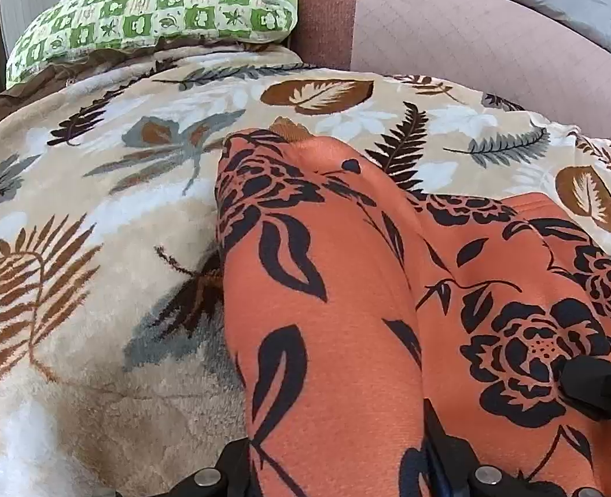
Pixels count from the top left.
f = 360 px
Question: Distance, the spot at column 339, row 40 to the spot at column 160, row 109 in metres? Use a full sentence.
Answer: The spot at column 339, row 40 and the spot at column 160, row 109 sit about 0.322 meters from each other.

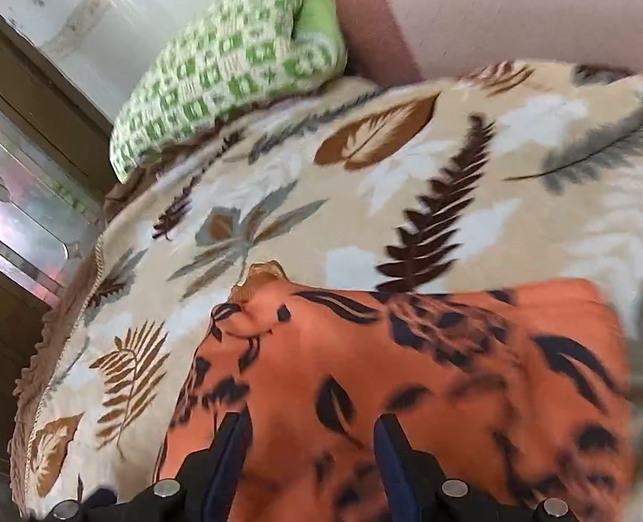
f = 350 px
Question: Distance, the spot at column 411, row 176 to the spot at column 458, row 183 in metres? Use a full sentence.
Answer: The spot at column 411, row 176 and the spot at column 458, row 183 sit about 0.048 meters from each other.

